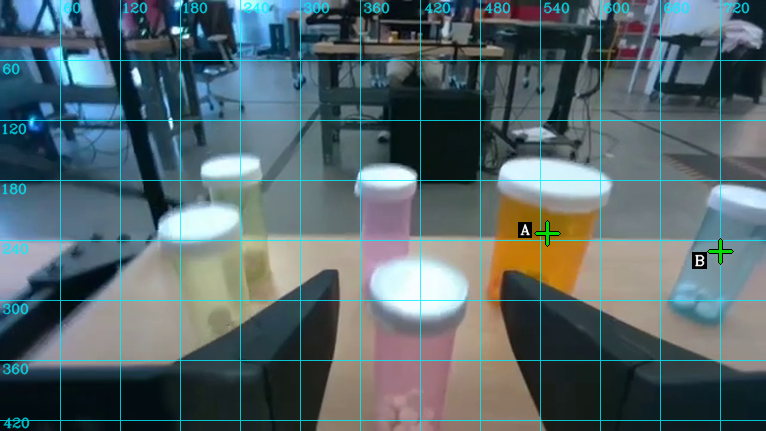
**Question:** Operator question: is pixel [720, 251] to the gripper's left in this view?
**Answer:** No

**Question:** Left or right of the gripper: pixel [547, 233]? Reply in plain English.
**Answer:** Pixel [547, 233] is positioned to the gripper's right.

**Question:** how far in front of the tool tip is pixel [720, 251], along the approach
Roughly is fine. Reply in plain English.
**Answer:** The along-axis distance from the fingertips to pixel [720, 251] works out to 6 cm.

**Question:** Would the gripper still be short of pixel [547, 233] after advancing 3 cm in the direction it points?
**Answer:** Yes

